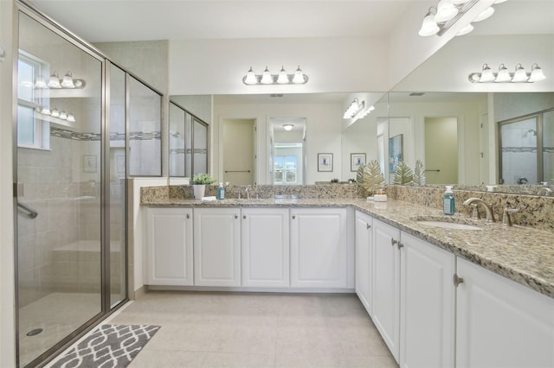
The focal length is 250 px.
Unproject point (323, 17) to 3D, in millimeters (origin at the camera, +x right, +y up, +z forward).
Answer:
(438, 1575, 2371)

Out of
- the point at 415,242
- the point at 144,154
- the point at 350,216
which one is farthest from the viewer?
the point at 144,154

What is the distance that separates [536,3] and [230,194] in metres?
2.54

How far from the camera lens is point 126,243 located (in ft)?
7.30

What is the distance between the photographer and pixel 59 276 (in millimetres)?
1961

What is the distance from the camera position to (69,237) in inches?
79.0

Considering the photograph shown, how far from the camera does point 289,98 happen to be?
2768mm

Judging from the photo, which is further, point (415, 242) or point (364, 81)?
point (364, 81)

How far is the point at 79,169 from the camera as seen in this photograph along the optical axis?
1.96 metres

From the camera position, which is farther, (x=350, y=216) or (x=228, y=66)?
(x=228, y=66)

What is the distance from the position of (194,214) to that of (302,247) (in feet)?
3.39

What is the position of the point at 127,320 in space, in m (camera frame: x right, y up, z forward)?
(-1.14, -1.04, 1.92)

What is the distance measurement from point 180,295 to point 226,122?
1.84 metres

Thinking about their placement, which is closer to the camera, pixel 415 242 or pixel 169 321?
pixel 415 242

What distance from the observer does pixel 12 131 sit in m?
1.30

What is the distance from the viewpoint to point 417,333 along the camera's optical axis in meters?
1.12

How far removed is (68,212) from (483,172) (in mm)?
2899

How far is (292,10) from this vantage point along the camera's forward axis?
7.45 ft

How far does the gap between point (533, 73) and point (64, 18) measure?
3604mm

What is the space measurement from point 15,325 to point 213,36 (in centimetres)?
279

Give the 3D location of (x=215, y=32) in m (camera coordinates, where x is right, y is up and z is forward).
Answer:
(-0.65, 1.58, 2.62)

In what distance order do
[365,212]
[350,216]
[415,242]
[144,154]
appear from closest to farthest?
[415,242] < [365,212] < [350,216] < [144,154]

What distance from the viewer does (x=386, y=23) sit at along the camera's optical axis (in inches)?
97.1
